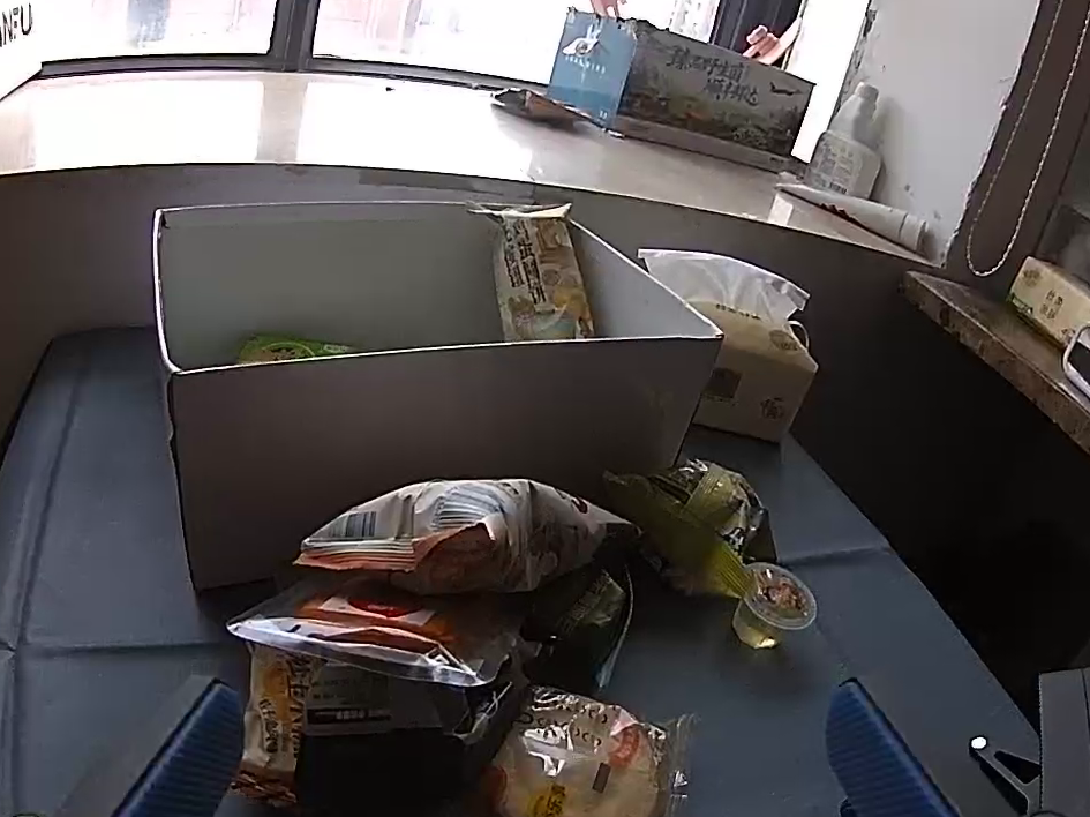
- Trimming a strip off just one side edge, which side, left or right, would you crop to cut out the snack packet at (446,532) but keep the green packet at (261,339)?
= right
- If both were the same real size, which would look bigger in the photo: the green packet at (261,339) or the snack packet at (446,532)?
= the snack packet
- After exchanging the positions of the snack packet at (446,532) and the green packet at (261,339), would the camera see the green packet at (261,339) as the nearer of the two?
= yes
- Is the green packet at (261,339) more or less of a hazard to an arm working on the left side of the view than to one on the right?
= more
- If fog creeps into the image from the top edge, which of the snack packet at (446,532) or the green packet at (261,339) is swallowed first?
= the green packet
